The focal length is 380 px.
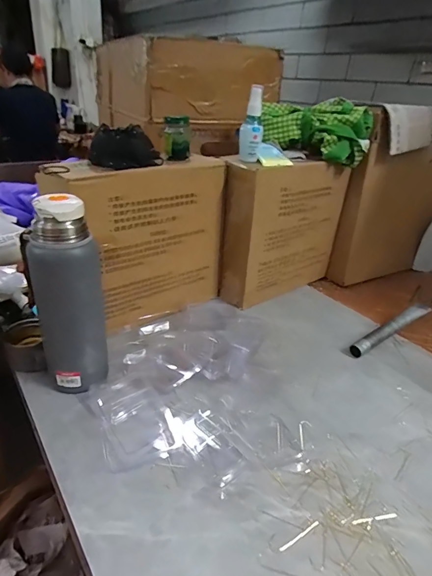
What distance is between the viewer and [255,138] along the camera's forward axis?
2.166 feet

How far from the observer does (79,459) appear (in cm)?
43.5

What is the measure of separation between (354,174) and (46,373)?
2.264 ft

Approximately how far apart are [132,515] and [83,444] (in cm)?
10.9

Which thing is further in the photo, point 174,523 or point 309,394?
point 309,394

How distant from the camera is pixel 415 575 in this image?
353 millimetres

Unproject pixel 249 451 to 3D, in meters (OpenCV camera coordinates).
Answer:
(0.040, 0.198, 0.460)

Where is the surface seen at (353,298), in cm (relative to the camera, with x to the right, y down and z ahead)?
(31.1, 2.3, 86.0)

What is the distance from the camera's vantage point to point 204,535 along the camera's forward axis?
37.3 cm

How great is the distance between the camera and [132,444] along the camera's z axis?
17.84 inches

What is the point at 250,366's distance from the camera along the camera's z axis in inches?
22.59

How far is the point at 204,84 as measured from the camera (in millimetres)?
822

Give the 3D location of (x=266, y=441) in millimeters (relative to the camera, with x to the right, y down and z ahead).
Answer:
(63, 192, 474)

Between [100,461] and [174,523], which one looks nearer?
[174,523]

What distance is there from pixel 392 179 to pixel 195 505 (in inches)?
29.87

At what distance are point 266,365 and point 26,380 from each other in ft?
1.17

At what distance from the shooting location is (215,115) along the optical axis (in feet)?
2.77

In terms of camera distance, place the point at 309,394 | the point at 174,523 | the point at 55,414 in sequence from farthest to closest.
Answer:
the point at 309,394, the point at 55,414, the point at 174,523

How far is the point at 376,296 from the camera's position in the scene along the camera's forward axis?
2.824ft

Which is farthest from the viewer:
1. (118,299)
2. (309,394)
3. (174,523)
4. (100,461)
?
(118,299)

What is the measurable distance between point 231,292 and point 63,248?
1.307 ft

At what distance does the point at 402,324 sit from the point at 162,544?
535 millimetres

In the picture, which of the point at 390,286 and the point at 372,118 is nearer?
the point at 372,118
